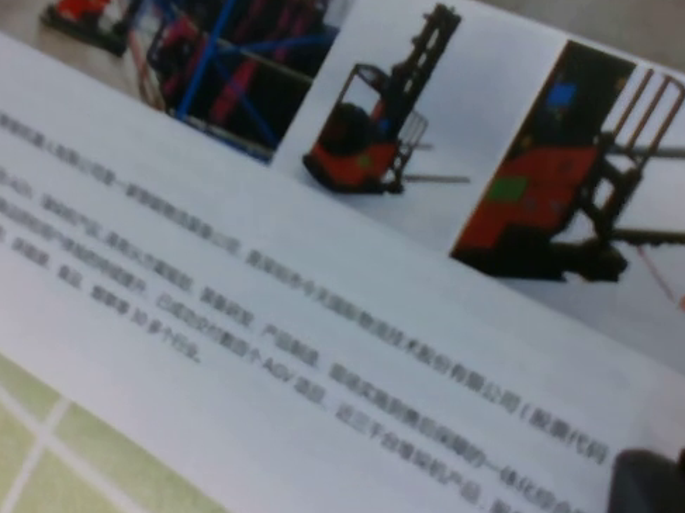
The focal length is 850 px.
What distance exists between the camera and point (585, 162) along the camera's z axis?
0.143 meters

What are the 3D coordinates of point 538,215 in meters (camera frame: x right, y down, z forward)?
(0.033, -0.007, 0.144)

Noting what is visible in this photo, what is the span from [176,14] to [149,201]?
0.127ft

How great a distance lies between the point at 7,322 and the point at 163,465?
0.155 feet

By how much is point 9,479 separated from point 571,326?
117 millimetres

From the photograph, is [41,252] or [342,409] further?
[41,252]

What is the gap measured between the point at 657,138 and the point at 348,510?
8.1 centimetres

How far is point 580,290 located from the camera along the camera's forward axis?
0.139 m

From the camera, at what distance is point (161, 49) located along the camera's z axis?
17.6 cm

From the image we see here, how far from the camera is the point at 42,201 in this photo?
17.9 centimetres

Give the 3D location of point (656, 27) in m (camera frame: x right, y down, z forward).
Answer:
(0.051, -0.038, 0.143)

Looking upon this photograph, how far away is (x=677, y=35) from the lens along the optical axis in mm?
142

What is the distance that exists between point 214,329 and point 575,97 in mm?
77

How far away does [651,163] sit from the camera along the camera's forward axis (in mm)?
139

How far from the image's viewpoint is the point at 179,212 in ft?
0.549

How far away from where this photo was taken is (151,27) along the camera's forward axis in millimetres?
177

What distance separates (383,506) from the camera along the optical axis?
0.144 m

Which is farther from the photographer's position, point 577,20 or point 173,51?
point 173,51

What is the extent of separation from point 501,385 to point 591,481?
20 millimetres

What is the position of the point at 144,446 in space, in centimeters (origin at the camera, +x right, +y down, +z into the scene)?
(-3.8, 3.7, 16.3)

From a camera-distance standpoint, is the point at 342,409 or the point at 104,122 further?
the point at 104,122
